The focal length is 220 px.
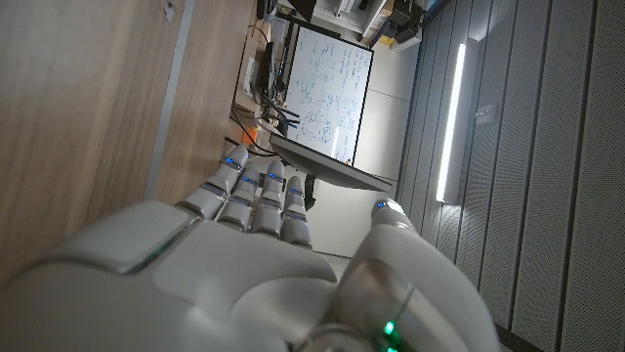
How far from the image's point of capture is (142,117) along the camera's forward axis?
0.190m

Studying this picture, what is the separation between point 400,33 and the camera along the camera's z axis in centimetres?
224.1

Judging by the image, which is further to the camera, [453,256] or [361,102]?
[361,102]

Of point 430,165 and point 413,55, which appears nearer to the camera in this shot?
point 430,165

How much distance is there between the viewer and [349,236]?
233.1 centimetres

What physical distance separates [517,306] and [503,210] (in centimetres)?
47.9

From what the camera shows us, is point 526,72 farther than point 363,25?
No

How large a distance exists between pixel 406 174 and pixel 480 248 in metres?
1.003

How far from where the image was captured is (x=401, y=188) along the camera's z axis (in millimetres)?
2308

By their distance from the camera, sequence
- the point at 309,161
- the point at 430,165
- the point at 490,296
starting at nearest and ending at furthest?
the point at 309,161 → the point at 490,296 → the point at 430,165

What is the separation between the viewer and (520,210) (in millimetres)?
1210

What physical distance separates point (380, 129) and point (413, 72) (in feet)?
2.364

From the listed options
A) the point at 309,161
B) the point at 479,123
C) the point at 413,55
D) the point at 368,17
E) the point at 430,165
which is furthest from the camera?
the point at 413,55

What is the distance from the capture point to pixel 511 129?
4.367 feet

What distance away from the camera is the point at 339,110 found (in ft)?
6.686

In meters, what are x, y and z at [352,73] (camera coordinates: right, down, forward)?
(0.415, -0.941, 2.052)

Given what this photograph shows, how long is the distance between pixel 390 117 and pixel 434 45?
0.751 metres

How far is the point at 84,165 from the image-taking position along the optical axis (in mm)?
142

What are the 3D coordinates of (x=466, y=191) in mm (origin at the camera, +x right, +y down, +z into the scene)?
(1142, 66, 1563)

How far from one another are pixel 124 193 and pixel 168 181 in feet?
0.253

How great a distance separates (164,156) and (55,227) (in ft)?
0.399

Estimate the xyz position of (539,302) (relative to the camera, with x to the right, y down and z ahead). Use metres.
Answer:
(1.143, 0.554, 1.070)

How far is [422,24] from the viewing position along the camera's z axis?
2281 mm
